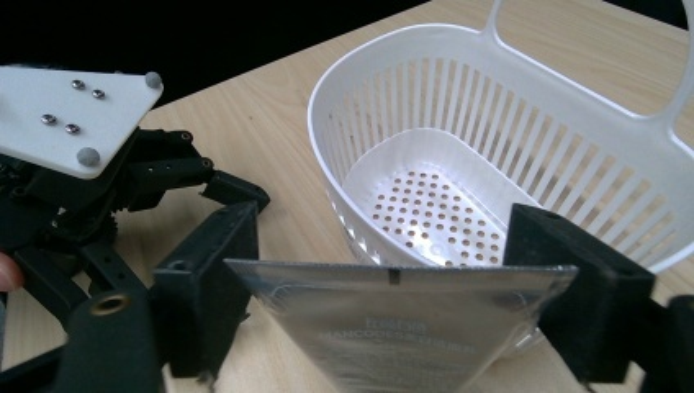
(1) Between the silvery flat-crimped tube seen at (401, 326) and the spot at (46, 138), how much farther out is the latter? Round it. Answer in a sentence.
Solution: The additional distance from the camera to the spot at (46, 138), beyond the silvery flat-crimped tube seen at (401, 326), is 2 in.
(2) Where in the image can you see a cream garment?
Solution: I can't spot any cream garment.
